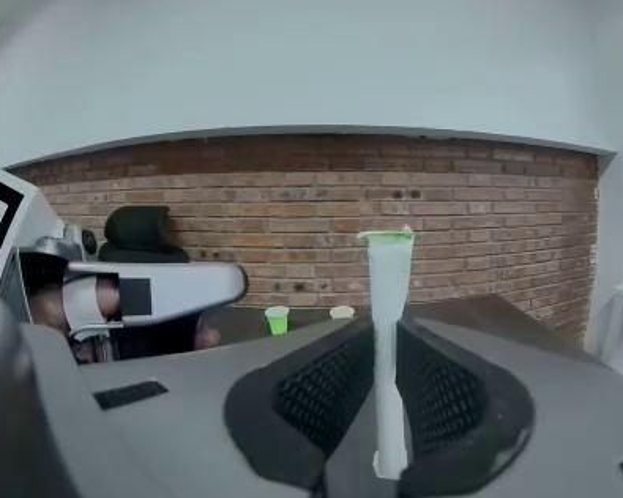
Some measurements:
- Tell me the distance between the camera and the point at [578, 268]. Report lengths in inches.
- approximately 28.4in
- Tell me the distance between the camera and the point at [317, 278]. Report lengths in inches.
- approximately 36.7in
- Tell me the distance between the camera and the point at [295, 148]. Report lengths in inches.
- approximately 33.5in
- Tell me the distance between the camera and the point at [391, 199]. Report lengths in inches.
- approximately 32.5in
- Tell me the distance between the camera and the point at [278, 106]. Report lengths in inches.
- approximately 27.9in
